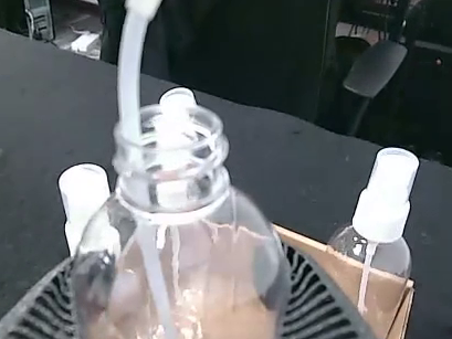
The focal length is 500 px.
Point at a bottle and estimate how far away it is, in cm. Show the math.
Position in the image: (180, 298)
Opposite edges: (74, 267), (287, 267)
Apparent size = 287 - 74 = 213 px
Real size ≈ 4.6 cm
Depth = focal length × real size / apparent size = 500 × 4.6 / 213 = 10.8 cm
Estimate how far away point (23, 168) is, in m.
0.485
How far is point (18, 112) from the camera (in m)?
0.563
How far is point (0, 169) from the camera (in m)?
0.482
